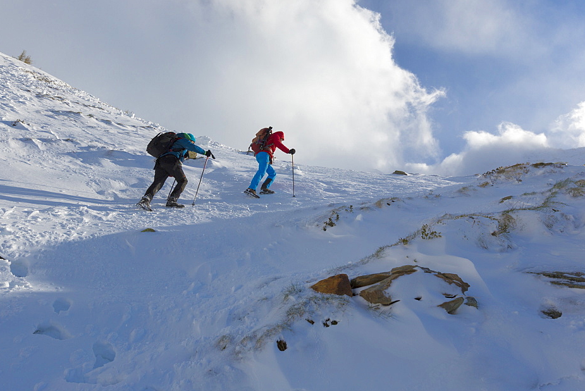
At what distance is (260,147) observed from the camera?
32.5 ft

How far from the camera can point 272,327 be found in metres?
2.60

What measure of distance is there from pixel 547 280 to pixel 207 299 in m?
3.62

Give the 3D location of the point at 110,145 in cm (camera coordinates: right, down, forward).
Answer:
(-692, -189, 1173)

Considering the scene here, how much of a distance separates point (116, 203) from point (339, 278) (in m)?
6.65

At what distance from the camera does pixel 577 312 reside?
2425 mm

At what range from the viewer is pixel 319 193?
34.4ft

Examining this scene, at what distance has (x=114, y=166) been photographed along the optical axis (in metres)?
9.96

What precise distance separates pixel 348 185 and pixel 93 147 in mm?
9255

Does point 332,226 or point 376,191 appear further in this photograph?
point 376,191

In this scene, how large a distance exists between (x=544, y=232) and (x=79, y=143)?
42.7 feet

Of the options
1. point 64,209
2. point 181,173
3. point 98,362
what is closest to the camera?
point 98,362

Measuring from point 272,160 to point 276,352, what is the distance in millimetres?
7922

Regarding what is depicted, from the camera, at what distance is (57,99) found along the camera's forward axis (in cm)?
1737

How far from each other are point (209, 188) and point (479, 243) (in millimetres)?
7998

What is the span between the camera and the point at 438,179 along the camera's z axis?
1428 centimetres

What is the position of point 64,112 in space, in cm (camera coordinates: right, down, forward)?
(-1107, -402, 1503)

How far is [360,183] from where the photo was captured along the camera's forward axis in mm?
12473

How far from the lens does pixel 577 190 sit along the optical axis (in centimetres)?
554

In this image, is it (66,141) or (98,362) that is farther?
(66,141)

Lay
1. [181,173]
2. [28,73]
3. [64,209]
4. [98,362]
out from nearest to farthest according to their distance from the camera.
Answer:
[98,362], [64,209], [181,173], [28,73]

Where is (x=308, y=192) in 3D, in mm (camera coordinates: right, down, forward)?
(574, -125, 10583)

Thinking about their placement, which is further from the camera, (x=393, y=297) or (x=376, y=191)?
(x=376, y=191)
